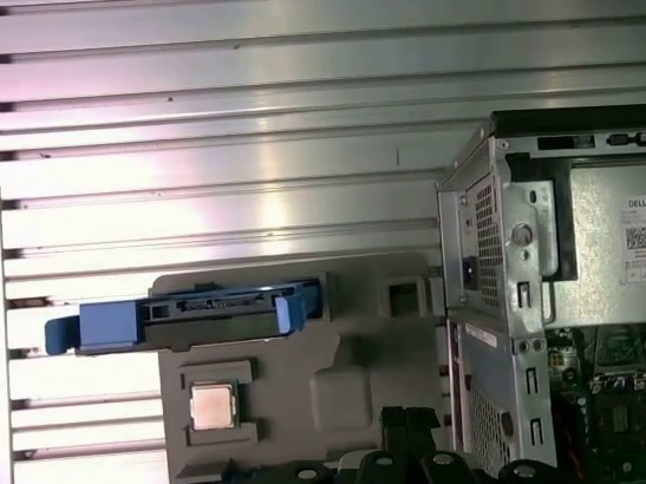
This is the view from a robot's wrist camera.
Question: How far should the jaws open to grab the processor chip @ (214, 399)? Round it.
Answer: 0.03 meters

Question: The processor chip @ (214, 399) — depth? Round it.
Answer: 0.35 meters

